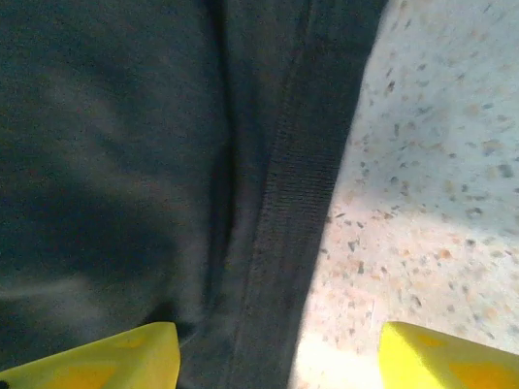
Q1. how far to the grey cloth @ <157, 111> from gripper tips in each direction
Tell me briefly.
A1. That's 1.5 inches to the left, 1.8 inches up and 1.9 inches forward.

